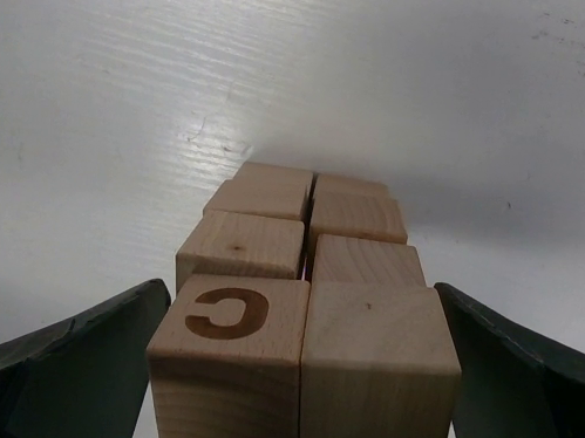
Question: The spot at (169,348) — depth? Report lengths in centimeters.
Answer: 8.8 centimeters

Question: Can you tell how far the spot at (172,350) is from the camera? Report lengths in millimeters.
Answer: 88 millimeters

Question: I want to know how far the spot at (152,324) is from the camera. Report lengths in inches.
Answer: 5.6 inches

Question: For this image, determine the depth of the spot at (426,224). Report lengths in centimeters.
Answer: 19.7 centimeters

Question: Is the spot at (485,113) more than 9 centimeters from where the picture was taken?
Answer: Yes

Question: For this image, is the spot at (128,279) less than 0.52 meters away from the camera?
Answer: Yes

